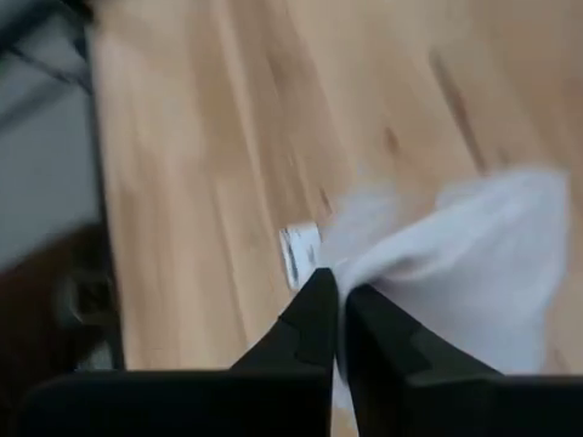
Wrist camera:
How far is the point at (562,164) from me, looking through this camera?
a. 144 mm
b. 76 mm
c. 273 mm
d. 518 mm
c. 273 mm
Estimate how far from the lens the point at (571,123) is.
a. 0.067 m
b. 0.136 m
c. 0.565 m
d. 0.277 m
d. 0.277 m
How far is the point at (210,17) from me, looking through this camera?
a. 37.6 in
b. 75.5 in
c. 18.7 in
c. 18.7 in
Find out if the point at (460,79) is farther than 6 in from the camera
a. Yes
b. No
a. Yes
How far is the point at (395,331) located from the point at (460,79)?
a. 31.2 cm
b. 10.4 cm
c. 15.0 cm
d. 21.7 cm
a. 31.2 cm
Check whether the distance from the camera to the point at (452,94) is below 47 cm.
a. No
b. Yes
b. Yes
